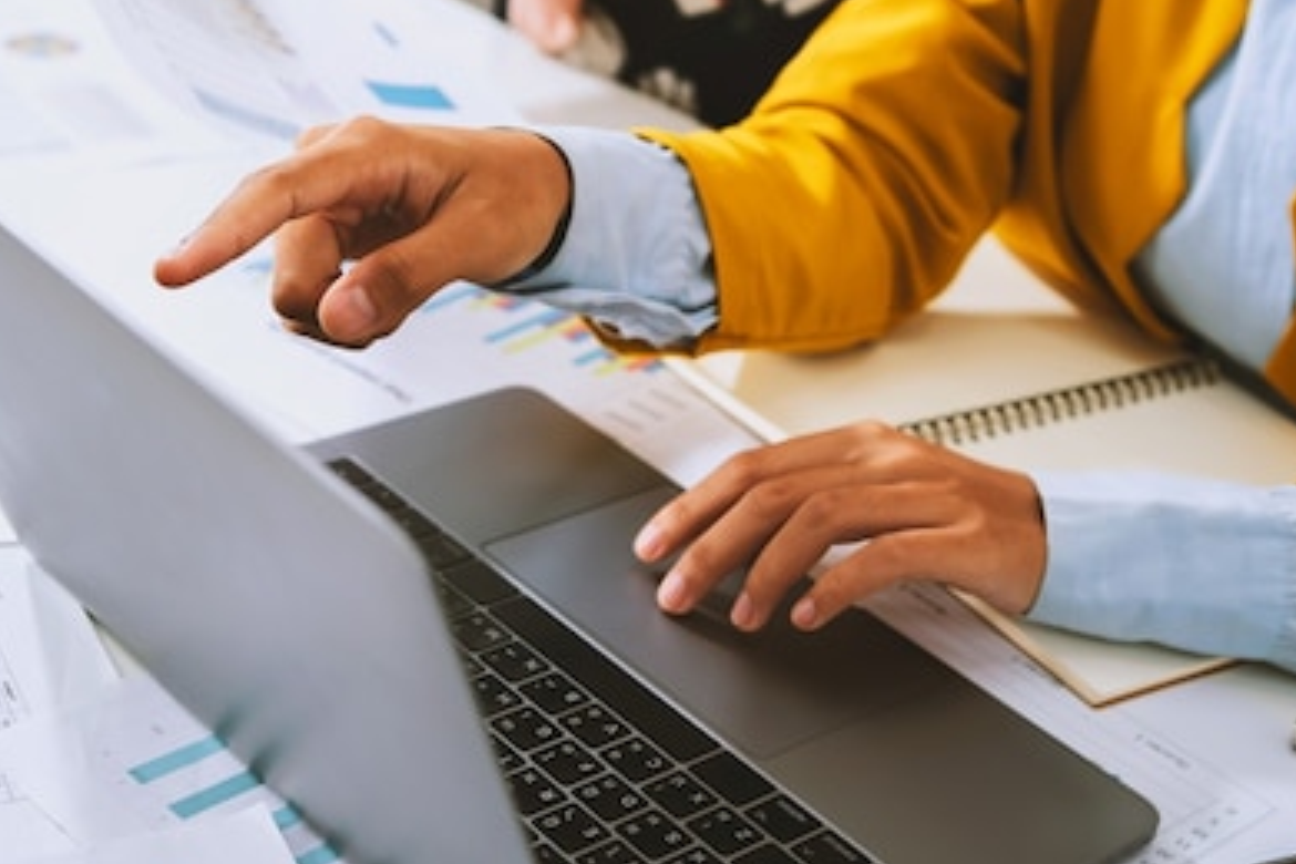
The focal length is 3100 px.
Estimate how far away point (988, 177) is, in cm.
114.6
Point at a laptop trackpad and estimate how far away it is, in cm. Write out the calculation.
Pixel: (706, 649)
Opposite edges: (490, 543), (898, 702)
Span in the image = √((898 - 490)² + (702 - 543)²) = 438 px
Real span ≈ 12.8 cm
Distance from the camera = focal length × real span / span in the image = 3100 × 12.8 / 438 = 90.6 cm
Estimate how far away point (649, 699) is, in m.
0.88
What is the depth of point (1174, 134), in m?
1.08
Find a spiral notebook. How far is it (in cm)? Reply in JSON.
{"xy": [1038, 417], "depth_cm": 105.0}
